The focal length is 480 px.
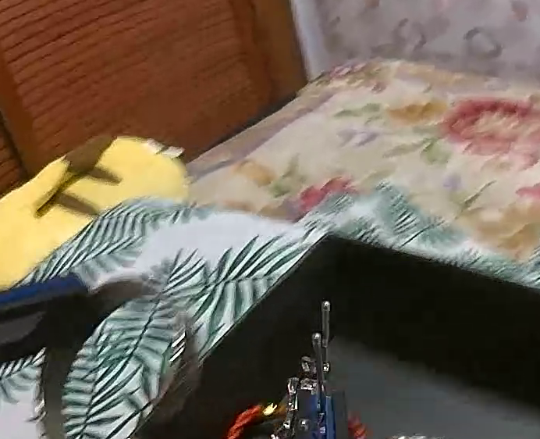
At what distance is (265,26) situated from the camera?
4.359 ft

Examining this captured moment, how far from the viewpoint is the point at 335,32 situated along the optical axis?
2.173m

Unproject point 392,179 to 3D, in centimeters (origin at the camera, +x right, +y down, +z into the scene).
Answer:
(22.7, -7.8, 88.5)

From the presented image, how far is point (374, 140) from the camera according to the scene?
104.4 centimetres

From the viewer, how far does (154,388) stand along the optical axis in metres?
0.244

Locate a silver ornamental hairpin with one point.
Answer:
(316, 363)

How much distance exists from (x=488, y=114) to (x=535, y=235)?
0.492 m

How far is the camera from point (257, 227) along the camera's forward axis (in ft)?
1.100

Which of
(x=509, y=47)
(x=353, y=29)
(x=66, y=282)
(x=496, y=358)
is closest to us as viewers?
(x=66, y=282)

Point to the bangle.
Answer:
(121,379)

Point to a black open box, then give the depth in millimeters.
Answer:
[449,308], 181 millimeters

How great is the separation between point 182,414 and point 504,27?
1989 millimetres

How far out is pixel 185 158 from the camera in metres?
1.186

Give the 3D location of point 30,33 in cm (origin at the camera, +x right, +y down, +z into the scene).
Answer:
(-47.0, -37.3, 80.8)

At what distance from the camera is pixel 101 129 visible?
0.983 meters

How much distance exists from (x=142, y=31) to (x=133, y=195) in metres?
0.518

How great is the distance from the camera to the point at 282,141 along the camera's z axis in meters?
1.046

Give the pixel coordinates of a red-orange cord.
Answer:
[238,433]

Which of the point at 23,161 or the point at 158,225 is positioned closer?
the point at 158,225

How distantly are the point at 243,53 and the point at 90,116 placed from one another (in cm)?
50.0

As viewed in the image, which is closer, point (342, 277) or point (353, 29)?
point (342, 277)
